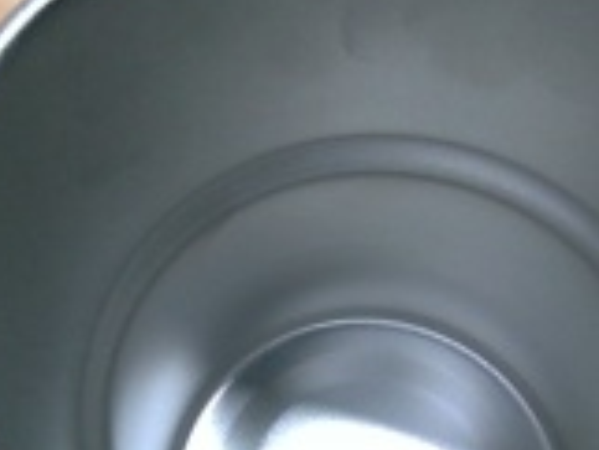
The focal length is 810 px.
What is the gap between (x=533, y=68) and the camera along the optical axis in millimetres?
78

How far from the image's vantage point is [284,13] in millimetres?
77

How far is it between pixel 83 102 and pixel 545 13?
0.139 feet

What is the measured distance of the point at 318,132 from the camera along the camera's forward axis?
0.283 feet

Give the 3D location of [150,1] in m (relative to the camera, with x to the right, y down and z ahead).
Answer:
(-0.013, -0.019, 0.070)

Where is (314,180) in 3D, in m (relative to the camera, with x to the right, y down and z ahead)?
(0.002, -0.005, 0.090)

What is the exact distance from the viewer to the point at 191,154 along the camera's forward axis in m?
0.081

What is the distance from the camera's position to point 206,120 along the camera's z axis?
80 millimetres

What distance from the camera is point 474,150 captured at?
8.6 cm

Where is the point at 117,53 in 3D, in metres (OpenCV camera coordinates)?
(-0.016, -0.015, 0.070)

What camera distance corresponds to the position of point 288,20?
7.7cm

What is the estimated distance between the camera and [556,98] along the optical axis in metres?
0.078

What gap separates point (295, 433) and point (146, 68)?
53mm

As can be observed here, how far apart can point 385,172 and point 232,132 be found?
1.8 centimetres

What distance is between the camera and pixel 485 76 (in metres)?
0.080
